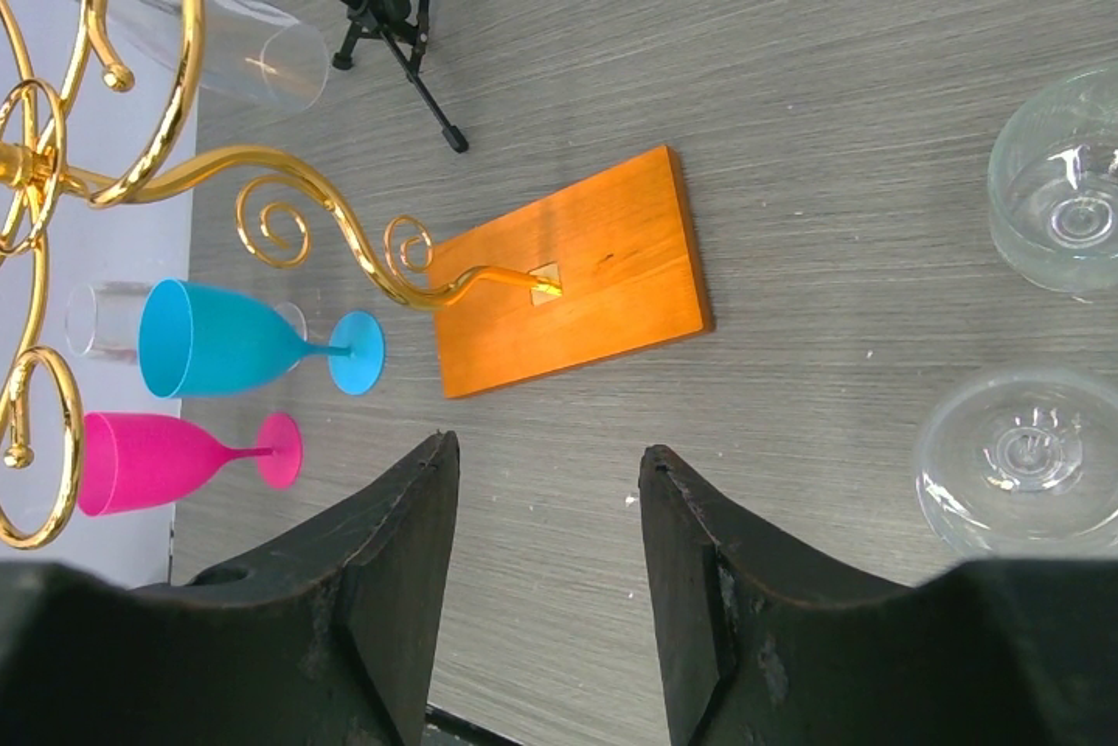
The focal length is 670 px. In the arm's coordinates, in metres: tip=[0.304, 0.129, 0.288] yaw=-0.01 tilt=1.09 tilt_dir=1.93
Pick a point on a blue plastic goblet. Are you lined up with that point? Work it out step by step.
Blue plastic goblet: at (219, 342)
Spot straight below the gripper: (833, 444)
Offset right in the image ≈ -0.364 m
Offset up in the image ≈ 0.064 m
Image right, in the arm's axes = (cos(yaw), sin(yaw)) = (cos(-0.01), sin(-0.01)) = (1.000, -0.010)
Image up, in the arm's axes = (-sin(yaw), cos(yaw)) = (0.010, 1.000)
Move = offset right · image right + offset up · image up = -0.364 · (1.000, -0.010) + 0.064 · (0.010, 1.000) = (-0.363, 0.068) m
Target = tip + move = (0.304, 0.129) + (-0.363, 0.068) = (-0.059, 0.197) m
Distance to move = √((-0.363)² + 0.068²) = 0.369 m
Lined up (within 0.02 m)? 0.369 ≥ 0.02, so no
